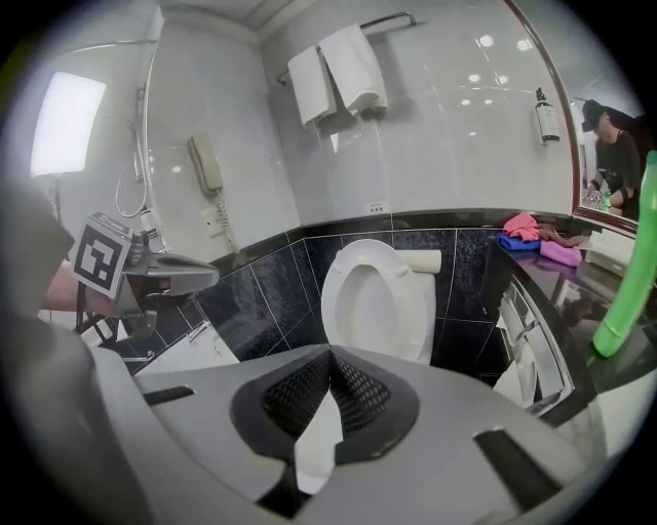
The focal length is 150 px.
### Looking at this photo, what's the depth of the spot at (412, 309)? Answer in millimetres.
approx. 368 mm

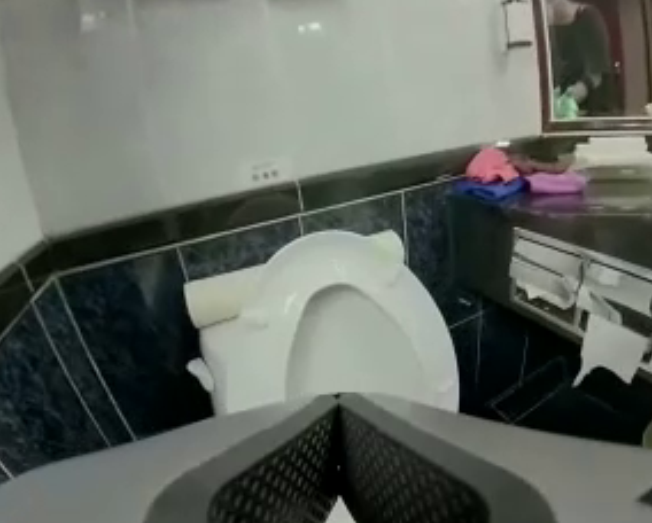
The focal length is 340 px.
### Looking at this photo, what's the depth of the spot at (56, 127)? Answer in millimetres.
approx. 444 mm

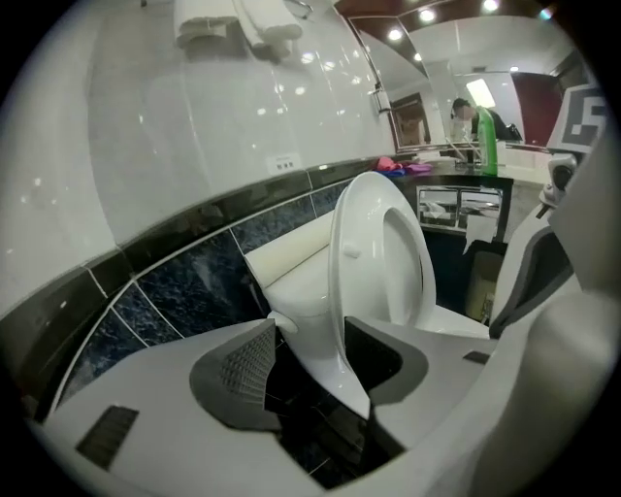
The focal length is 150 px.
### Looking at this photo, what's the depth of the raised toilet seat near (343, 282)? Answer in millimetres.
approx. 164 mm

